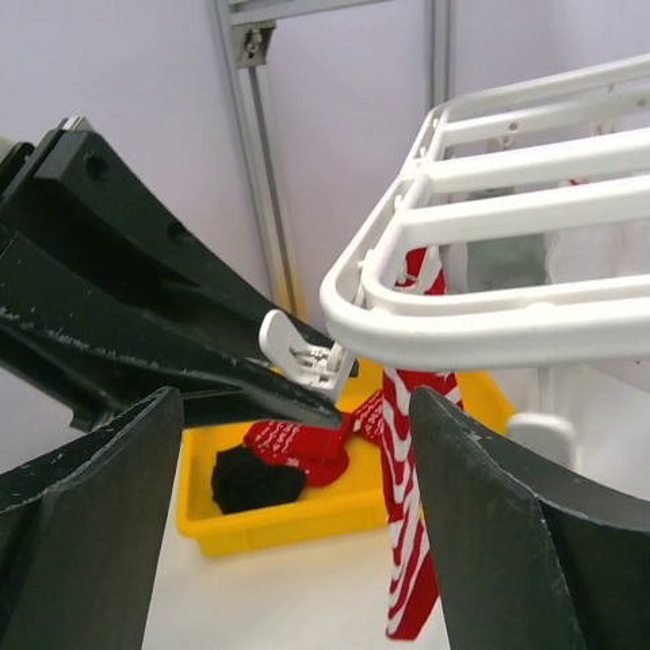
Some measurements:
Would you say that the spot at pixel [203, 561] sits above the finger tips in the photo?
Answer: No.
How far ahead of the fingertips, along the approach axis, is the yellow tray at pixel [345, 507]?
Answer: Estimated 11.7cm.
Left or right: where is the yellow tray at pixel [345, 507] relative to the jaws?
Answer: Right, I think.
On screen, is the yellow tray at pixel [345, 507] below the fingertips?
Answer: Yes.
